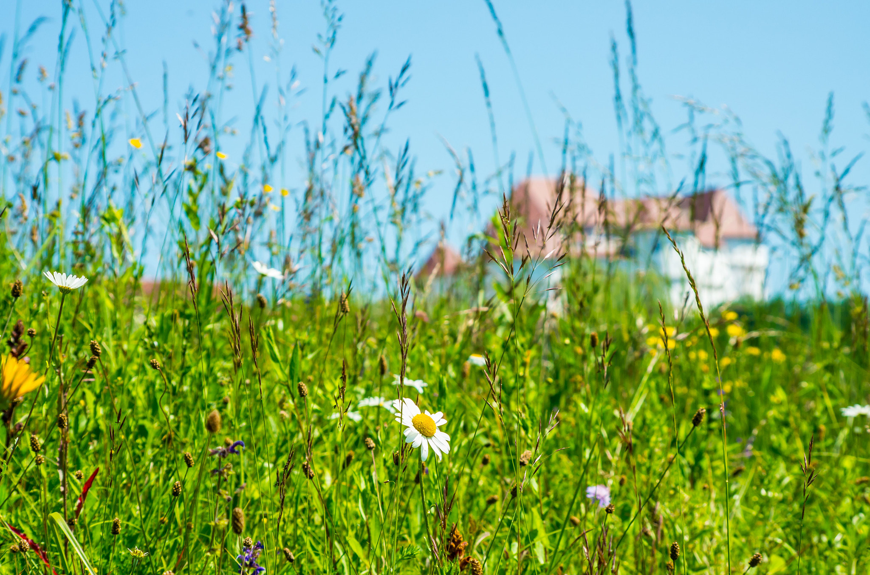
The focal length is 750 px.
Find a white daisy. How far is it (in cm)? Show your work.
Location: (422, 428)
Opposite edges: (396, 400), (444, 452)
Size in pixels = sqrt((444 - 396)^2 + (452 - 400)^2) = 71 px
Real size ≈ 4.8 cm
Depth = focal length * real size / size in pixels = 750 * 4.8 / 71 = 50.7 cm
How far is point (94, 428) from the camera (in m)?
0.631
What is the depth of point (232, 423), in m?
0.636
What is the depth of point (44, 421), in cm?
60.6
